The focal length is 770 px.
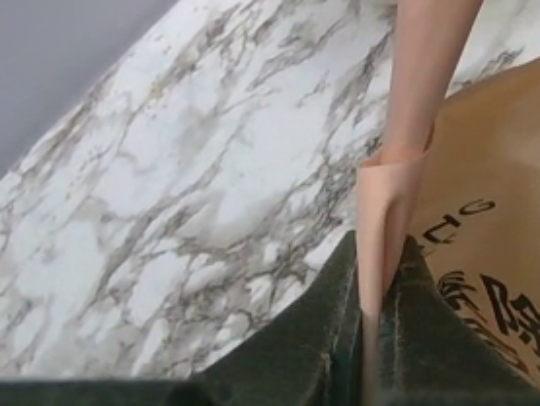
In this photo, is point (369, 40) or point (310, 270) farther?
point (369, 40)

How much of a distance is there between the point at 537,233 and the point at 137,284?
1.508ft

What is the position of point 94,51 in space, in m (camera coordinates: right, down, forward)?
(-0.155, -0.138, 0.722)

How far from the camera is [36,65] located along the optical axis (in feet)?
2.33

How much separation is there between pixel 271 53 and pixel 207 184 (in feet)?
0.37

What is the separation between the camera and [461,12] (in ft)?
0.31

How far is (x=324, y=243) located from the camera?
47.7 centimetres

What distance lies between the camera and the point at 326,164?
50.5 cm

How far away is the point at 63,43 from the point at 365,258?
64.7 cm

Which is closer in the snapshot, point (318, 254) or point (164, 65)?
point (318, 254)

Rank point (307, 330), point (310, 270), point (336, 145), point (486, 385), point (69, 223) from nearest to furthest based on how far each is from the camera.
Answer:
point (486, 385) < point (307, 330) < point (310, 270) < point (336, 145) < point (69, 223)

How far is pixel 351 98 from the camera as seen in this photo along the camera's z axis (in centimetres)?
51.7

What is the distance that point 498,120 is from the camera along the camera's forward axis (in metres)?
0.12

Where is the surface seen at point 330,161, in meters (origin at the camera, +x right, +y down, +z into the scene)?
(0.040, -0.028, 0.504)

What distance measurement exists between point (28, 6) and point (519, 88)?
621mm

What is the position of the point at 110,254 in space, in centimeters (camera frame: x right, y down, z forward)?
(-11.5, 3.7, 60.3)

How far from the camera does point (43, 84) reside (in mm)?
725

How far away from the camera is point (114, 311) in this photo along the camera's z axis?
57.1cm

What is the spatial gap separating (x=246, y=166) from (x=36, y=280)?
0.680ft

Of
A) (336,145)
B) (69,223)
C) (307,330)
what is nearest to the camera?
(307,330)

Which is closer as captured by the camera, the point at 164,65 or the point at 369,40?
the point at 369,40

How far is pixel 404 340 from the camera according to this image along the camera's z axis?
92mm

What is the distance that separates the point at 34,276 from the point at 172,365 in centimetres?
18.9
